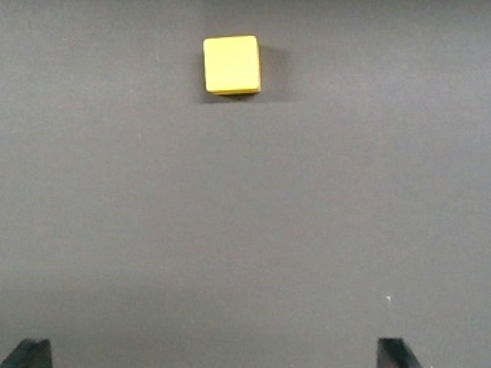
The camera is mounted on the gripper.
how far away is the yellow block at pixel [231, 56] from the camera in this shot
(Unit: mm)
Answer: 525 mm
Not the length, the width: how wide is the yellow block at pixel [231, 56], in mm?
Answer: 52 mm
